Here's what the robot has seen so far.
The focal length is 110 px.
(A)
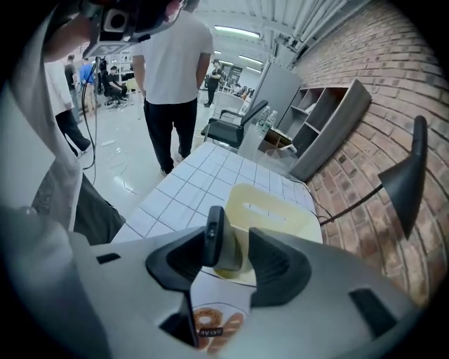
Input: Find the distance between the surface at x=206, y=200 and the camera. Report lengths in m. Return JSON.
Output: {"result_m": 0.292}
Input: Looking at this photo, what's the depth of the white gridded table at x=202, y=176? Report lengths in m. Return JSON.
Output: {"result_m": 0.344}
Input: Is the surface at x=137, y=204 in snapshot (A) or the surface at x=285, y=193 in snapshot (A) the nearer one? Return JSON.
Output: {"result": "surface at x=285, y=193 in snapshot (A)"}
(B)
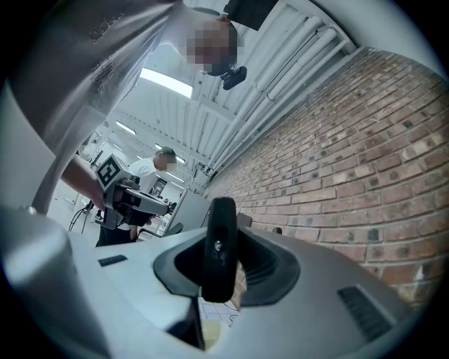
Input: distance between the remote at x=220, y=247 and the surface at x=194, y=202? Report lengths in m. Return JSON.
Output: {"result_m": 1.891}
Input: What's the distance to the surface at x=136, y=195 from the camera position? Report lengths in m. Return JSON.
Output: {"result_m": 0.197}
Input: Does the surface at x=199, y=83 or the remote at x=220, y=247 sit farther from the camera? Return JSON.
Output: {"result": "surface at x=199, y=83"}
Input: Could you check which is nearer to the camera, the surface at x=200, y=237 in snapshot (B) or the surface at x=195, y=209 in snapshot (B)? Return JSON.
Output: {"result": "surface at x=200, y=237 in snapshot (B)"}
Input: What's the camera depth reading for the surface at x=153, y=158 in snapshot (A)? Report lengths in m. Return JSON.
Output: {"result_m": 1.073}
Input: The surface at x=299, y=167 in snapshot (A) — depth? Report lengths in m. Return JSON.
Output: {"result_m": 0.498}
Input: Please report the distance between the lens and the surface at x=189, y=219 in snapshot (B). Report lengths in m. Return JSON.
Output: {"result_m": 1.706}
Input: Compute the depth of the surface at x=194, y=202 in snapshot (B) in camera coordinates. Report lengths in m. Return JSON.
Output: {"result_m": 1.836}
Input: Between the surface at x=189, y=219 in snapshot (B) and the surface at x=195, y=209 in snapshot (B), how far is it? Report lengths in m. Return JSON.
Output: {"result_m": 0.196}
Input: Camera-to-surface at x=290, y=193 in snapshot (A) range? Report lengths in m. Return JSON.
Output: {"result_m": 0.421}
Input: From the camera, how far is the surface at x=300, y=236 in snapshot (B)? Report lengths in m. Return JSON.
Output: {"result_m": 0.376}
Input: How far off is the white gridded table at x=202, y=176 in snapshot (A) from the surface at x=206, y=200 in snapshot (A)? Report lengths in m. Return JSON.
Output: {"result_m": 0.090}
